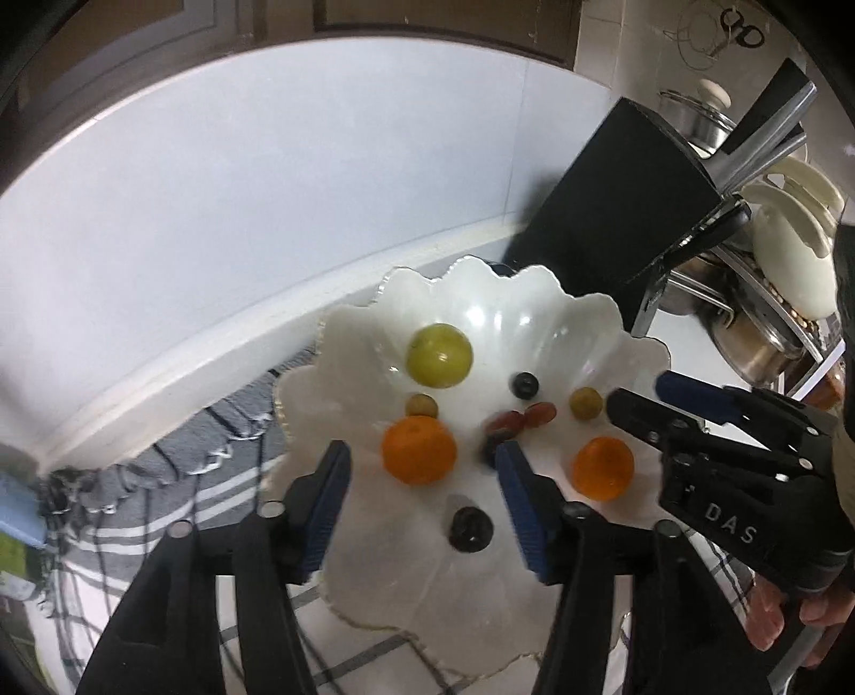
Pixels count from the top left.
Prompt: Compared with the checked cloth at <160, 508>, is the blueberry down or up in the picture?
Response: up

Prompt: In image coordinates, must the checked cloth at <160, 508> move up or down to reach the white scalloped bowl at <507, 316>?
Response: up

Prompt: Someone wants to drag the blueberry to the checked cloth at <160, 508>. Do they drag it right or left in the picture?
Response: left

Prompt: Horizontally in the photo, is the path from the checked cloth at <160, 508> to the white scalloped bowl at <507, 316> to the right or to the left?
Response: right

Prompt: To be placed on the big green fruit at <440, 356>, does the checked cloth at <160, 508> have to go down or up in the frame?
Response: up

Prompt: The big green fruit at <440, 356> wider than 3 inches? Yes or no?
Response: no

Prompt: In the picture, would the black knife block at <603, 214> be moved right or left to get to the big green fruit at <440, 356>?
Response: left

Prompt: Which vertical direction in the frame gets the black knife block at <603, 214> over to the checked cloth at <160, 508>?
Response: down

